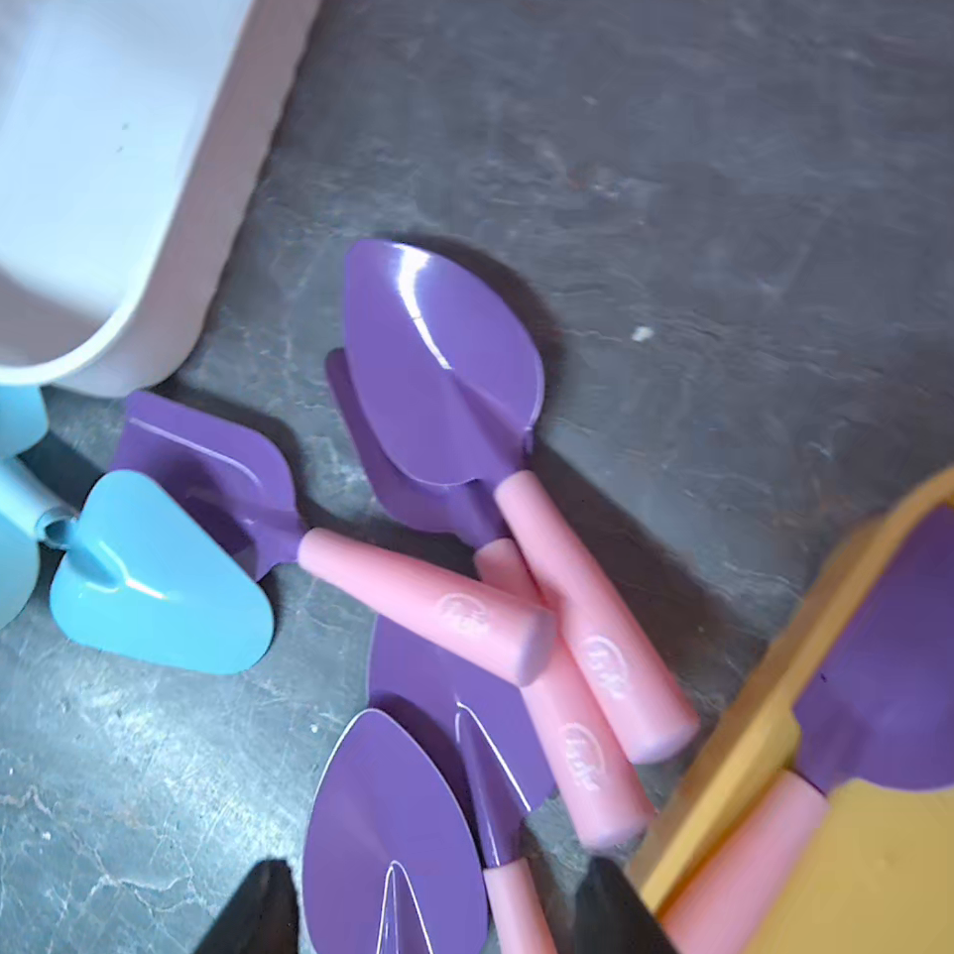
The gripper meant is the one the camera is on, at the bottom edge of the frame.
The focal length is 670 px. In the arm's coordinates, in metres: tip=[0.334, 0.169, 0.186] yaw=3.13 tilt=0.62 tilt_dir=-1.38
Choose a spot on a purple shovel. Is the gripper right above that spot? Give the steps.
Purple shovel: at (462, 714)
Spot straight below the gripper: (490, 724)
Error right in the picture ≈ -0.011 m
Error up in the picture ≈ 0.004 m
Picture right, in the arm's axes = (cos(yaw), sin(yaw)) = (cos(3.13), sin(3.13)) = (-1.000, 0.012)
Picture up, in the arm's axes = (-sin(yaw), cos(yaw)) = (-0.012, -1.000)
Move = error right × picture right + error up × picture up = -0.011 × (-1.000, 0.012) + 0.004 × (-0.012, -1.000) = (0.011, -0.004) m
Target = tip + move = (0.334, 0.169) + (0.011, -0.004) = (0.345, 0.165) m
Distance to move = √(0.011² + (-0.004)²) = 0.012 m
Lined up (within 0.02 m)? 0.012 < 0.02, so yes
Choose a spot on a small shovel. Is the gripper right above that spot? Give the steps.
Small shovel: at (217, 466)
Spot straight below the gripper: (490, 724)
Error right in the picture ≈ -0.117 m
Error up in the picture ≈ 0.099 m
Picture right, in the arm's axes = (cos(yaw), sin(yaw)) = (cos(3.13), sin(3.13)) = (-1.000, 0.012)
Picture up, in the arm's axes = (-sin(yaw), cos(yaw)) = (-0.012, -1.000)
Move = error right × picture right + error up × picture up = -0.117 × (-1.000, 0.012) + 0.099 × (-0.012, -1.000) = (0.116, -0.100) m
Target = tip + move = (0.334, 0.169) + (0.116, -0.100) = (0.450, 0.069) m
Distance to move = √(0.116² + (-0.100)²) = 0.153 m
Lined up (within 0.02 m)? 0.153 ≥ 0.02, so no
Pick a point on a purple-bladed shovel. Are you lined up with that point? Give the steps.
Purple-bladed shovel: at (390, 863)
Spot straight below the gripper: (490, 724)
Error right in the picture ≈ -0.040 m
Error up in the picture ≈ -0.051 m
Picture right, in the arm's axes = (cos(yaw), sin(yaw)) = (cos(3.13), sin(3.13)) = (-1.000, 0.012)
Picture up, in the arm's axes = (-sin(yaw), cos(yaw)) = (-0.012, -1.000)
Move = error right × picture right + error up × picture up = -0.040 × (-1.000, 0.012) + (-0.051) × (-0.012, -1.000) = (0.041, 0.051) m
Target = tip + move = (0.334, 0.169) + (0.041, 0.051) = (0.375, 0.220) m
Distance to move = √(0.041² + 0.051²) = 0.065 m
Lined up (within 0.02 m)? 0.065 ≥ 0.02, so no
